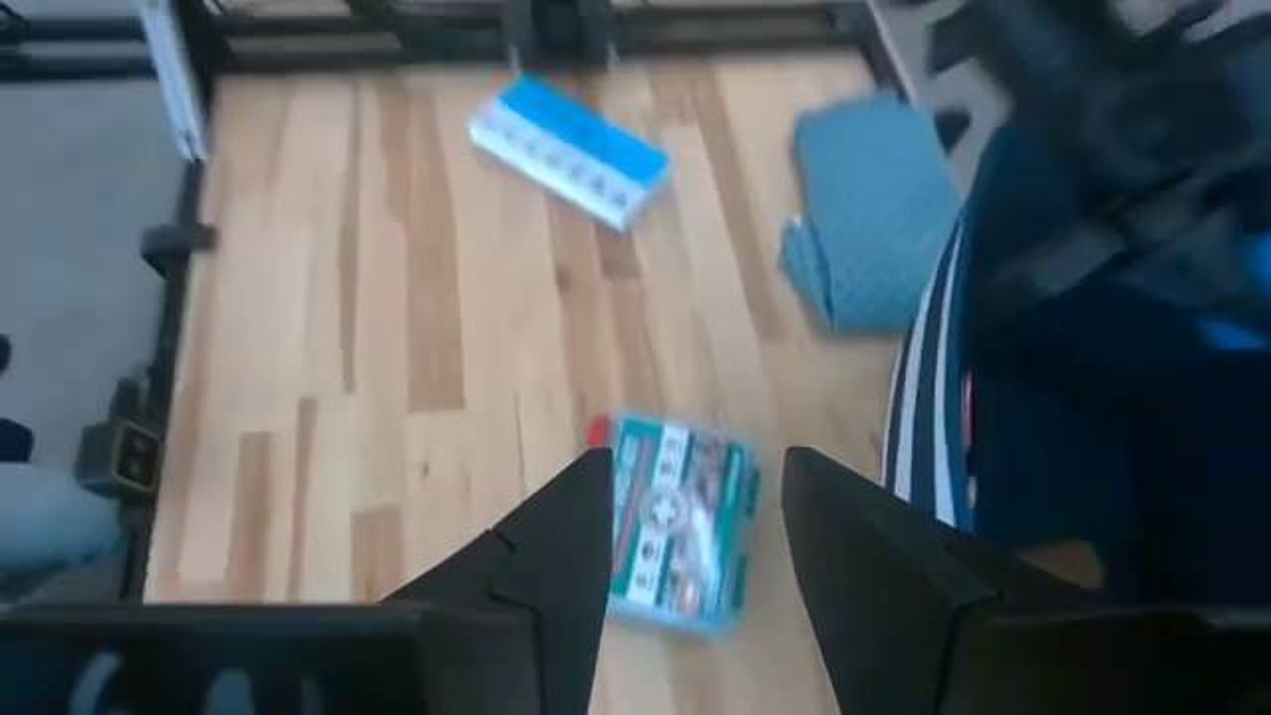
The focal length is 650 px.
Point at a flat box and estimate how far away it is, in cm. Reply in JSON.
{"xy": [676, 521], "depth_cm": 46.8}
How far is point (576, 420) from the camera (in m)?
0.547
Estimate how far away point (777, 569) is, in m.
0.508
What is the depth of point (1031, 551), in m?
0.502
